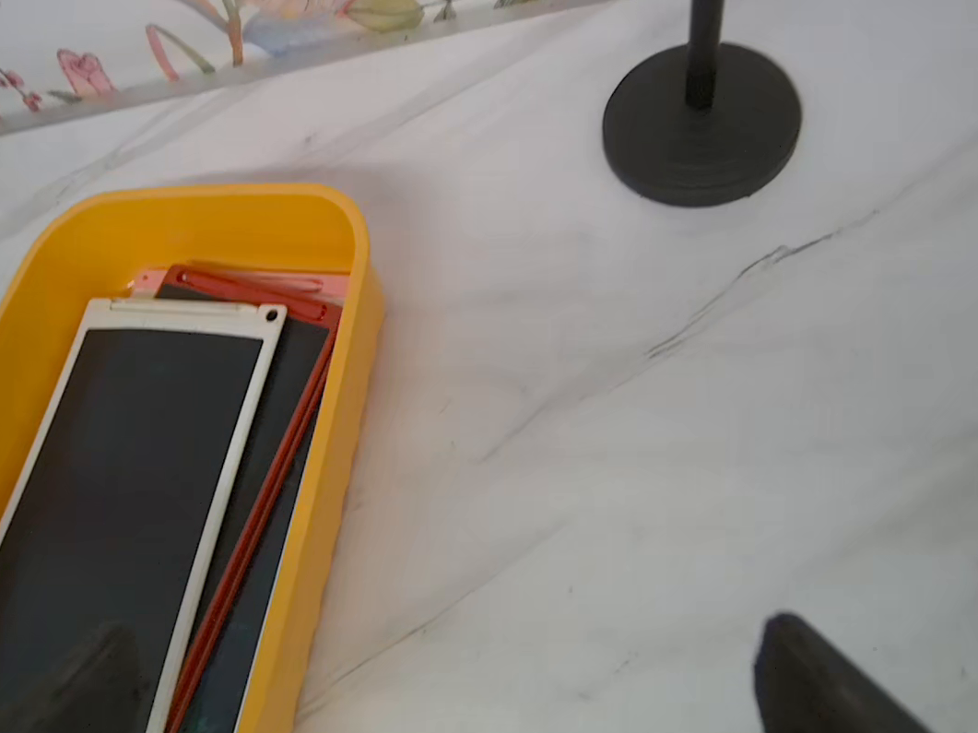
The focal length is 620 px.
Operator: Is the white-framed tablet at (100, 550) leftwards compared to the claw?
1) Yes
2) No
Robot: 1
Operator: Is the white-framed tablet at (100, 550) still farther away than 30 cm along the line the tool tip is pointing?
1) Yes
2) No
Robot: 2
